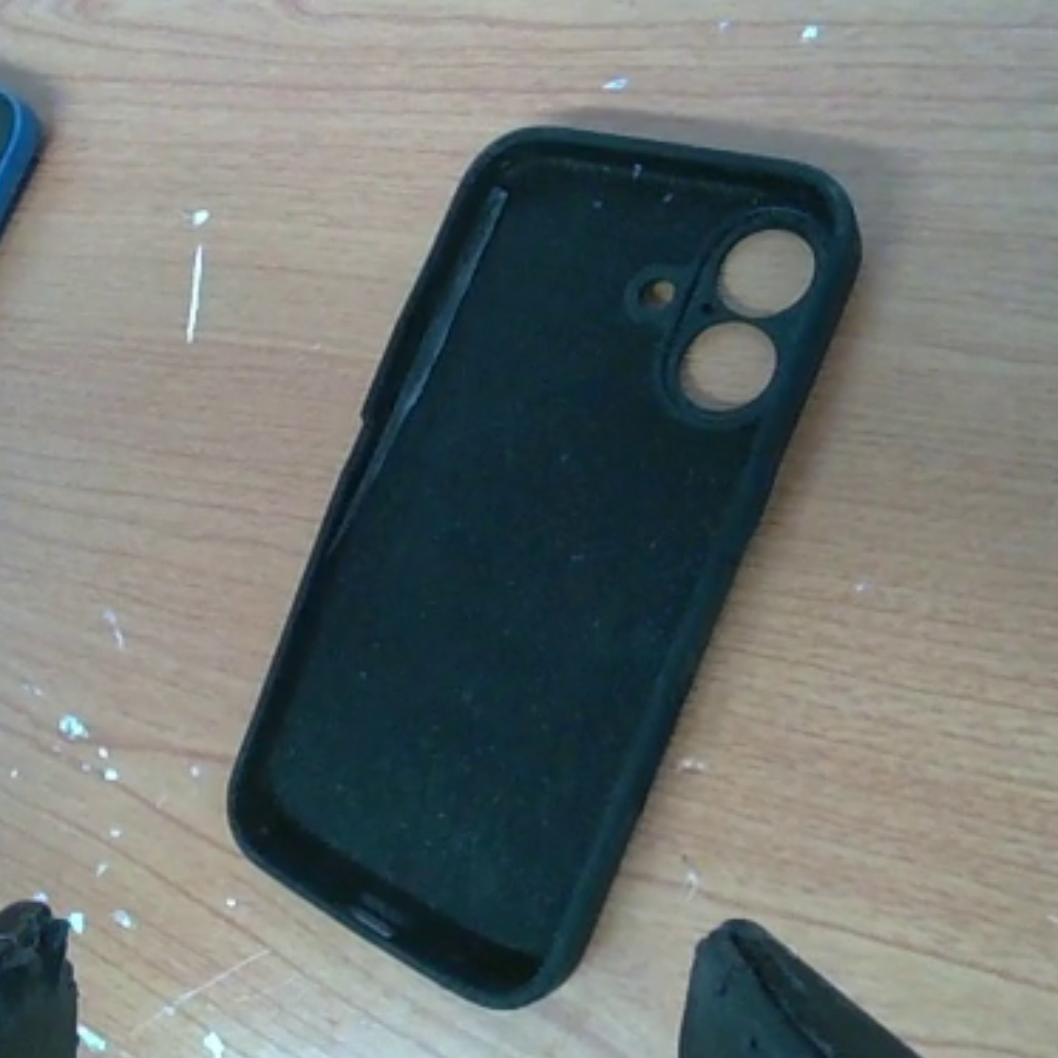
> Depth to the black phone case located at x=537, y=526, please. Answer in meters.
0.202
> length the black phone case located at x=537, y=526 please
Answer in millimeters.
152
